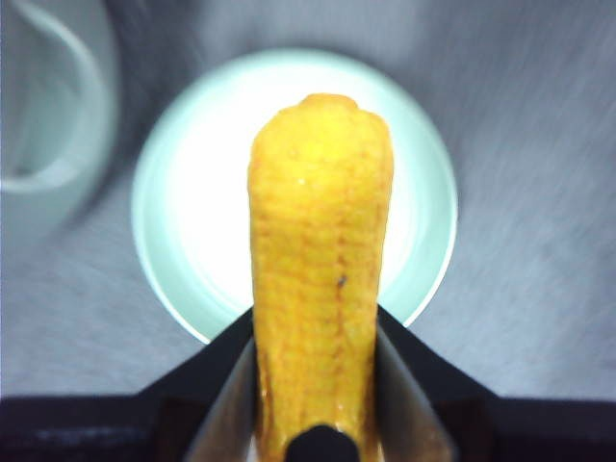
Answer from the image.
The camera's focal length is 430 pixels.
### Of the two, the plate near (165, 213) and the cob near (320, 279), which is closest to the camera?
the cob

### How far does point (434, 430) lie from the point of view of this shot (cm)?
7.7 centimetres

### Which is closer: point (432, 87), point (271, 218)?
point (271, 218)

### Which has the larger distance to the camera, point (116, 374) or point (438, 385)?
point (116, 374)

